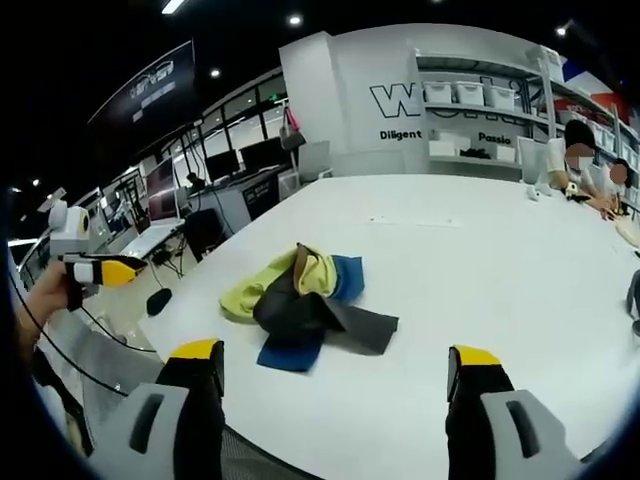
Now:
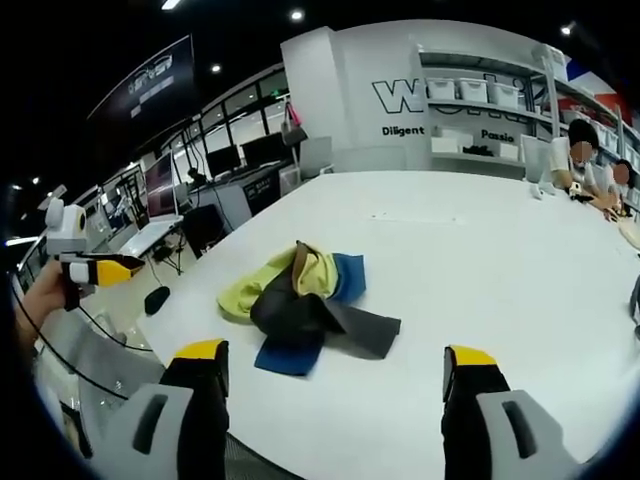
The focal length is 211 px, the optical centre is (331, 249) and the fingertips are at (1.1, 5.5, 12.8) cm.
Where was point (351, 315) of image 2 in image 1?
[351, 313]
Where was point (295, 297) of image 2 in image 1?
[296, 297]
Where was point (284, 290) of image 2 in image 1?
[285, 291]
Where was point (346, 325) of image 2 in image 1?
[346, 323]
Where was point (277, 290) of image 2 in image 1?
[278, 291]
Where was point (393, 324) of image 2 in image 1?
[391, 321]
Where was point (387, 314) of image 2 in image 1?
[385, 312]
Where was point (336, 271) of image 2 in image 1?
[335, 272]
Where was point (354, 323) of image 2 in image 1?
[353, 321]
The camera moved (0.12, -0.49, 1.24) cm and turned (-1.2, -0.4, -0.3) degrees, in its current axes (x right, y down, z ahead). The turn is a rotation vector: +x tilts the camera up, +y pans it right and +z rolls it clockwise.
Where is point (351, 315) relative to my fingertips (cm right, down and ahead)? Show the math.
In image 1: (351, 313)
Lens distortion: small
With the camera's turn undone = (351, 313) rotated by (1.2, 0.4, 0.3) degrees = (352, 308)
Disparity in y = 308 - 315 = -7 px, too small to triangulate
Estimated depth: about 26.2 cm
Right of the camera: about 2.6 cm
Down from the camera: about 8.4 cm
Offset = (right, down, depth) - fingertips = (2.6, 8.4, 26.2) - (1.1, 5.5, 12.8) = (1.5, 2.9, 13.4) cm
Between the fingers? no
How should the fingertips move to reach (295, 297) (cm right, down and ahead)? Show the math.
In image 1: (296, 297)
Lens distortion: small
With the camera's turn undone = (296, 297) rotated by (1.2, 0.4, 0.3) degrees = (297, 292)
Disparity in y = 292 - 297 = -5 px, too small to triangulate
Estimated depth: about 31.0 cm
Right of the camera: about -5.5 cm
Down from the camera: about 7.2 cm
Offset = (right, down, depth) - fingertips = (-5.5, 7.2, 31.0) - (1.1, 5.5, 12.8) = (-6.6, 1.7, 18.2) cm
Between the fingers? no
